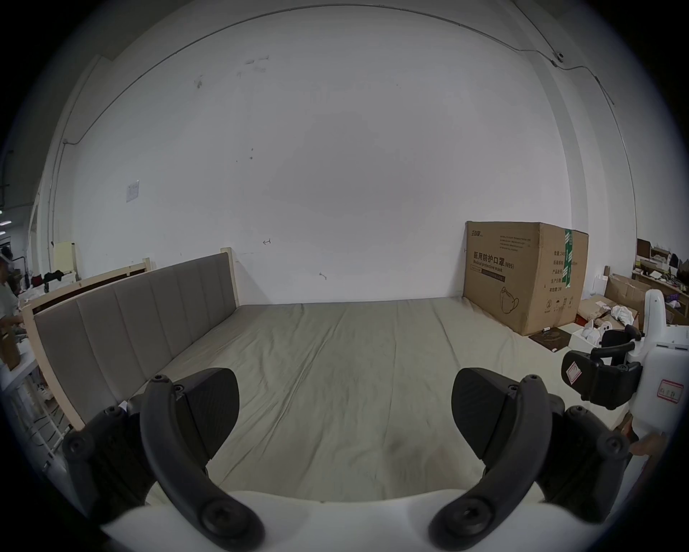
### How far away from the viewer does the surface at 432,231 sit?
That's 114.9 cm.

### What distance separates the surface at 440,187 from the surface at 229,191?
Just about 130.7 cm.

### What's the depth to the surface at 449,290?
Estimated at 123.5 cm.

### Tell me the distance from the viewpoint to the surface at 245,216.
It's roughly 111.7 cm from the lens.

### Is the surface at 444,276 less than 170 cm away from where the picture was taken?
yes

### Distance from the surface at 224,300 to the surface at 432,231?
My estimate is 129.3 cm.

